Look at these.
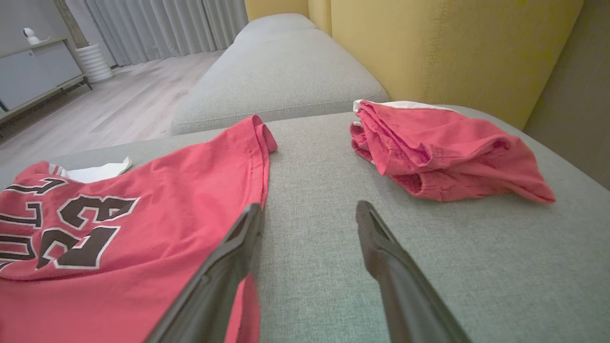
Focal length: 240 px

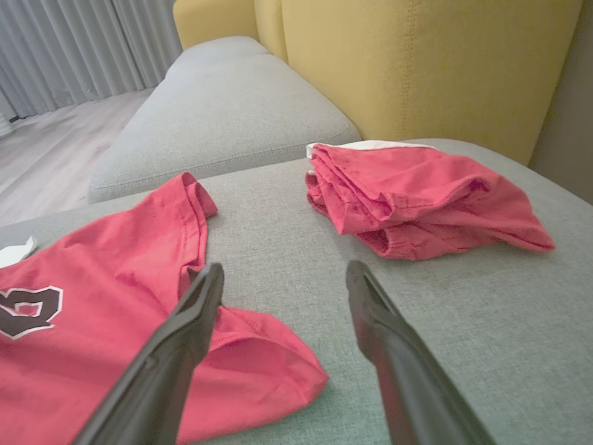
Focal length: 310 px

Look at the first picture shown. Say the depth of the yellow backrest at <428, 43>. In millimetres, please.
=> 445 mm
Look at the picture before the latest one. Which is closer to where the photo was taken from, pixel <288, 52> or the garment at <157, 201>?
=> the garment at <157, 201>
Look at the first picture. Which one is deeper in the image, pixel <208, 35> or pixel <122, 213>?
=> pixel <208, 35>
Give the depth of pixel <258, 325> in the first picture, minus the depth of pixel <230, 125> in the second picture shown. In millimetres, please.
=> -468 mm
